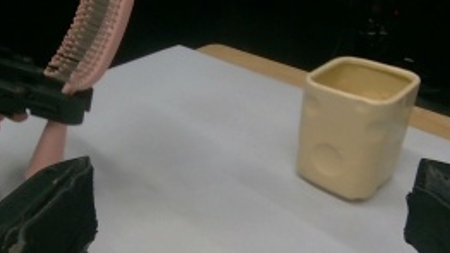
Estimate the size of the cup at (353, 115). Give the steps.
True size ≈ 13.1 cm
Edge pixels: (333, 191), (368, 60)
Size in pixels = √((368 − 333)² + (191 − 60)²) = 136 px
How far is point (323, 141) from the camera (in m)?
0.340
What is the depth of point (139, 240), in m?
0.330
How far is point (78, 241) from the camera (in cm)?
8.4
